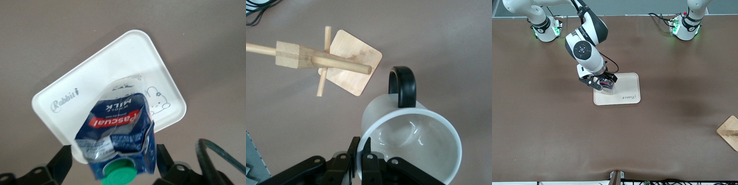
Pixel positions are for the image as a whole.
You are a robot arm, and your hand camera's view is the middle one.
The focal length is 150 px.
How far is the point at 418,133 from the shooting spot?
200 millimetres

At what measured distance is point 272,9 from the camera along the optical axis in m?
0.48

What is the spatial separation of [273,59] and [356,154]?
51.8 centimetres

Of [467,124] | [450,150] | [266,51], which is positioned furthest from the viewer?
[467,124]

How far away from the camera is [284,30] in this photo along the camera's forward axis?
48.6cm

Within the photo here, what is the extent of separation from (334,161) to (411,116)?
0.389 feet

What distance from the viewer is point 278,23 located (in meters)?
0.48

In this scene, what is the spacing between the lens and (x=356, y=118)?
0.52 m

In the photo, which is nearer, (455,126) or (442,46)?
(442,46)

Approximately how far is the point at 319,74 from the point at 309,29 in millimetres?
149

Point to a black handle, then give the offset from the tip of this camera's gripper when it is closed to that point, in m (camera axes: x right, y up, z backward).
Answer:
(402,84), offset (0.038, 0.070, 0.037)

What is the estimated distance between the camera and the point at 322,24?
47.5 centimetres

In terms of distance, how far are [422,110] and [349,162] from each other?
7.2 centimetres

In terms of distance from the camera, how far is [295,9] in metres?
0.47

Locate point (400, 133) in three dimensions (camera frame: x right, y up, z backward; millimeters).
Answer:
(42, -56, -209)

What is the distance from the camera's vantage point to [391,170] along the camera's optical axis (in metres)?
0.11

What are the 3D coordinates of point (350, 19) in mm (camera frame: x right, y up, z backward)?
(-63, 235, -467)

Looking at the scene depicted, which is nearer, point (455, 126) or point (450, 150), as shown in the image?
point (450, 150)
